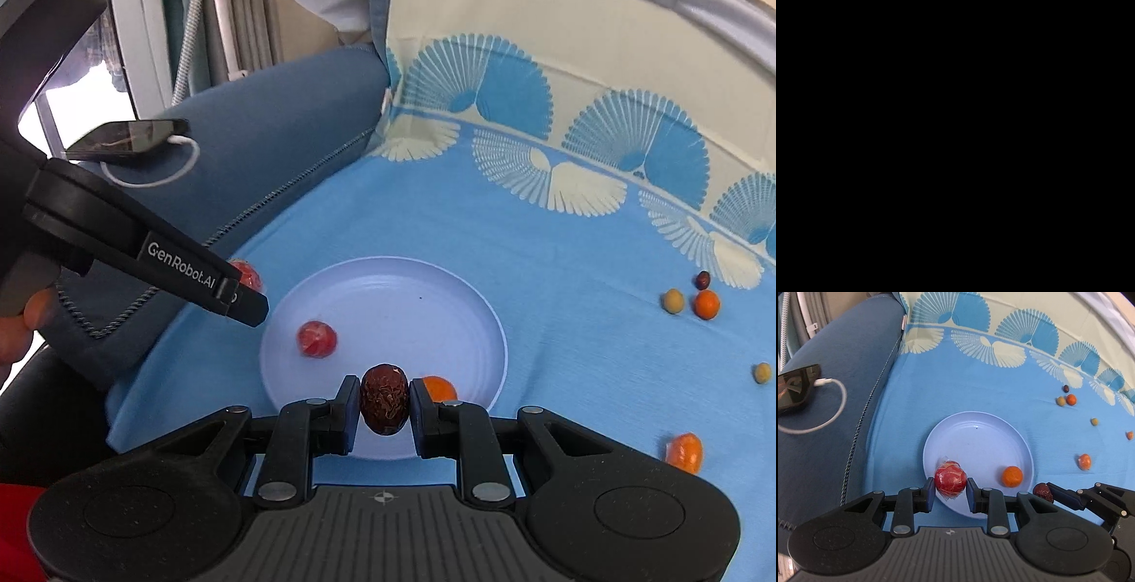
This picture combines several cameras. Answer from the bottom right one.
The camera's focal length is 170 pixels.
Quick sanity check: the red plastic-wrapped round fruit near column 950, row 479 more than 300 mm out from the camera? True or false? false
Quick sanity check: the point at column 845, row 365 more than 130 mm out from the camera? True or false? true
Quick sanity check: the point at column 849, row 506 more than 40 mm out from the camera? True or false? true
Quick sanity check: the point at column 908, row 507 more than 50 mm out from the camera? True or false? true
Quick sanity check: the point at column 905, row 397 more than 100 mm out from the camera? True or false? true
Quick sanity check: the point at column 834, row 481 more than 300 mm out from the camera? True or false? false
